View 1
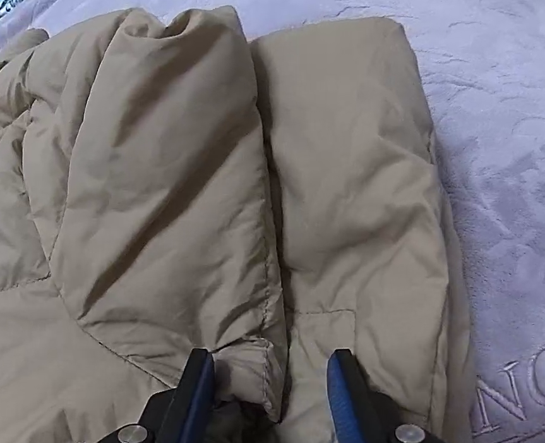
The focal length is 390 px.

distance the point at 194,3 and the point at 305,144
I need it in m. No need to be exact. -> 0.28 m
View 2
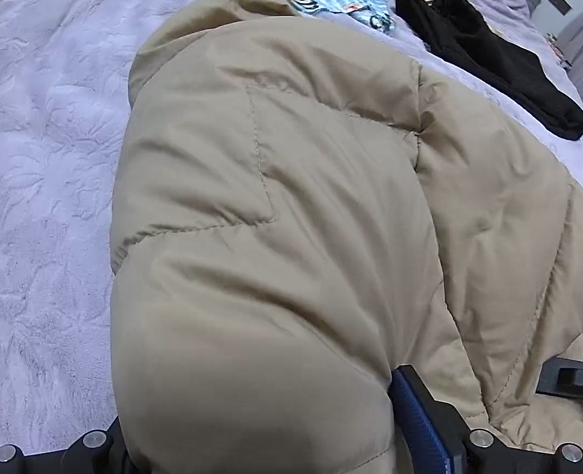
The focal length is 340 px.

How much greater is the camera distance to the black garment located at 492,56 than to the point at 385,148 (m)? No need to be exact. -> 0.32 m
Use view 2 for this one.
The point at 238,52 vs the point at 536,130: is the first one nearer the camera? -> Yes
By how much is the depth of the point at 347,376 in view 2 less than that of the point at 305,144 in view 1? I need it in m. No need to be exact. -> 0.08 m
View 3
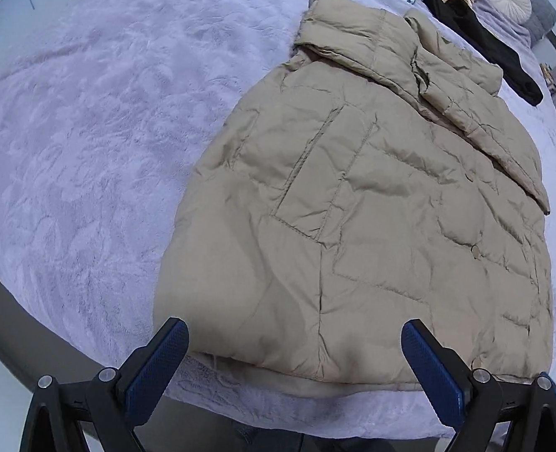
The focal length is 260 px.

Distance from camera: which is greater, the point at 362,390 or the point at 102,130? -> The point at 102,130
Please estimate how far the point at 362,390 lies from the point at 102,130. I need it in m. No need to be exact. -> 0.31 m
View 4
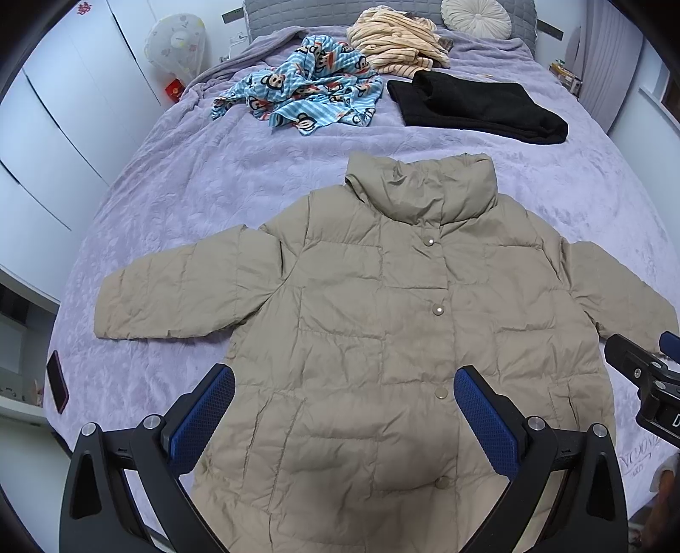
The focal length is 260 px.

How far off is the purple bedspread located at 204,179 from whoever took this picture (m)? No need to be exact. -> 0.49 m
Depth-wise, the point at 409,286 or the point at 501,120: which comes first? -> The point at 409,286
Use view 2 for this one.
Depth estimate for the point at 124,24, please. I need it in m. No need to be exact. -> 0.28 m
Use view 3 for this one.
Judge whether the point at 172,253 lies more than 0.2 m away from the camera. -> No
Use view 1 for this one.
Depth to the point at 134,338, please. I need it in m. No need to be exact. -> 0.14 m
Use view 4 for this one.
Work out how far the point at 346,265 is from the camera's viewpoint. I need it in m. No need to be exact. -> 0.34 m
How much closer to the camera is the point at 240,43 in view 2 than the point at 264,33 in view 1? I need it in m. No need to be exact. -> 0.17 m
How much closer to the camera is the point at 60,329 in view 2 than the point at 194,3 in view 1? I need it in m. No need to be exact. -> 0.20 m
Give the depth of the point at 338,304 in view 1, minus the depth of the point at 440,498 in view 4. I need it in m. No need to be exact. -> -0.06 m
